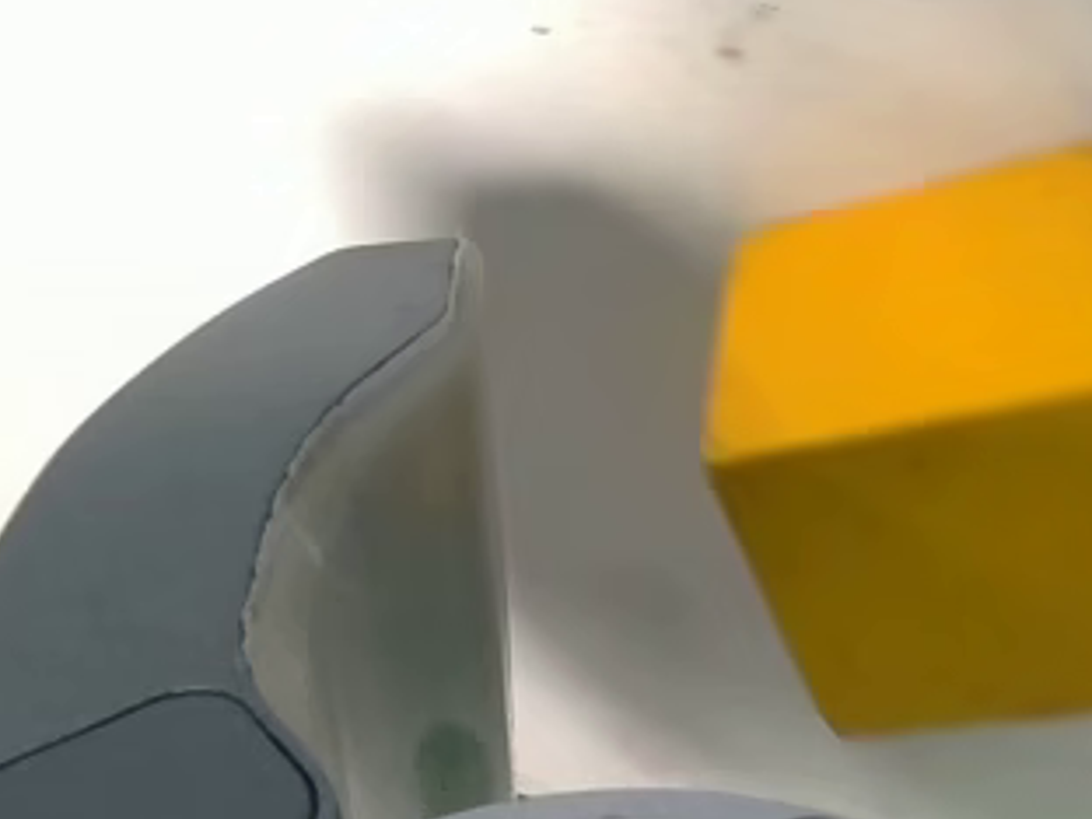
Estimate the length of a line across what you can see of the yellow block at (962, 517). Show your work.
Real span ≈ 5.4 cm
Edges: (889, 199), (1008, 714)
Span in the image = √((1008 - 889)² + (714 - 199)²) = 529 px
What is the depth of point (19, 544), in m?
0.087
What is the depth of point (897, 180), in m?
0.146
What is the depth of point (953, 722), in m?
0.137
